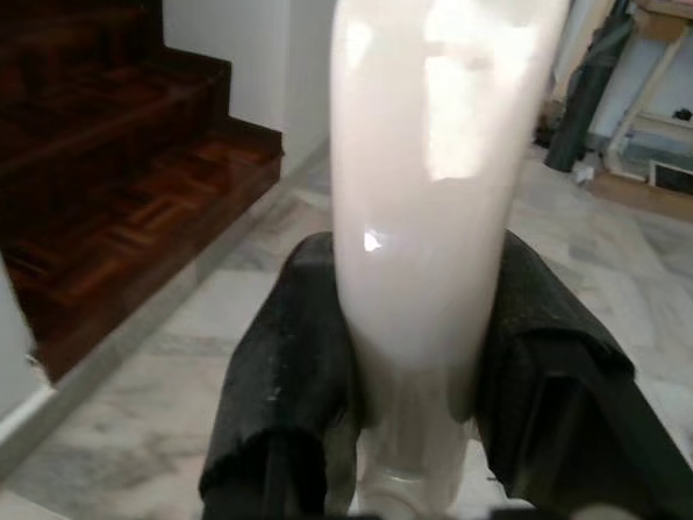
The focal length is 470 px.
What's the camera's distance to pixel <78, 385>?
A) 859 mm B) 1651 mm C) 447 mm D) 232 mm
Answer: A
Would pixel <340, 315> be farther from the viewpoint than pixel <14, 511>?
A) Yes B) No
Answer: B
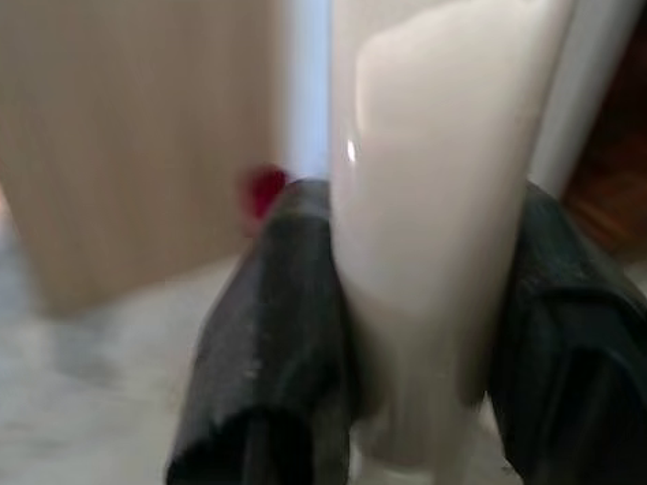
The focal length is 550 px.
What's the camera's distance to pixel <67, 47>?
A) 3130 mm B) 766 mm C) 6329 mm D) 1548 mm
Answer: B
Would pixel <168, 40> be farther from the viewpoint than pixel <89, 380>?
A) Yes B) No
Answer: B
